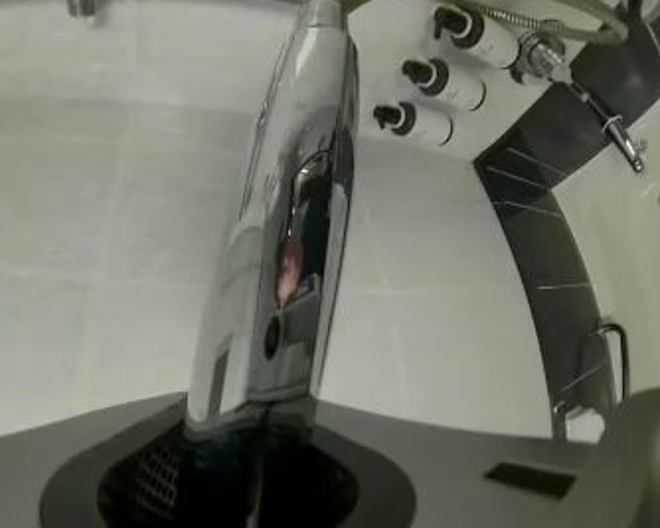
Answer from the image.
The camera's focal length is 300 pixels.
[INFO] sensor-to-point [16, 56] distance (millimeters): 232
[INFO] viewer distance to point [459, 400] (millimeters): 458
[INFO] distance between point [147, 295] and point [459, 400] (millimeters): 467
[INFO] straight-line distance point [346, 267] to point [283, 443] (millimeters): 375
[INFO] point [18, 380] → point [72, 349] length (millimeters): 72
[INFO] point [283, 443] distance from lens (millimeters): 78
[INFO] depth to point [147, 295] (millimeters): 299
